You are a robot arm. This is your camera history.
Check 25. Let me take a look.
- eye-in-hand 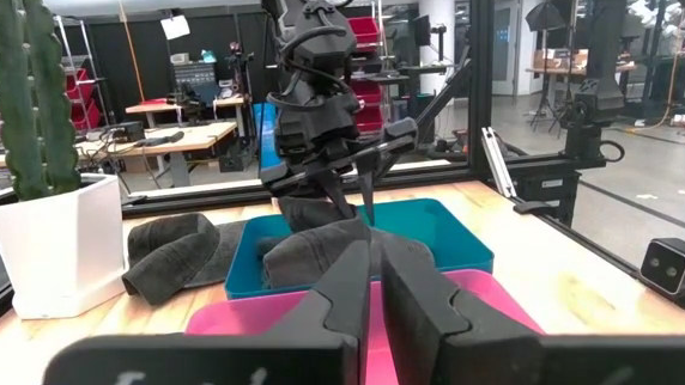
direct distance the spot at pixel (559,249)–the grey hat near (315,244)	35.9 centimeters
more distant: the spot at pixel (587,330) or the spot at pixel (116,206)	the spot at pixel (116,206)
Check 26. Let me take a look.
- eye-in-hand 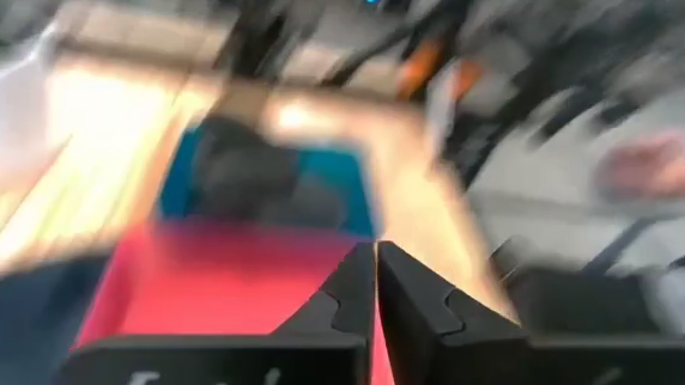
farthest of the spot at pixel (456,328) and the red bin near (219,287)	the red bin near (219,287)
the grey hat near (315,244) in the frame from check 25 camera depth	37.8 centimeters
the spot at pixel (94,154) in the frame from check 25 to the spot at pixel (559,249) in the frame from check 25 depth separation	132.0 centimeters
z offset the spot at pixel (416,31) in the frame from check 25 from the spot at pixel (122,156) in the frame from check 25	218.4 centimeters
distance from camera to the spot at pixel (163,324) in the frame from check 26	40.2 centimeters
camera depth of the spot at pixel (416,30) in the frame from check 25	407.4 centimeters
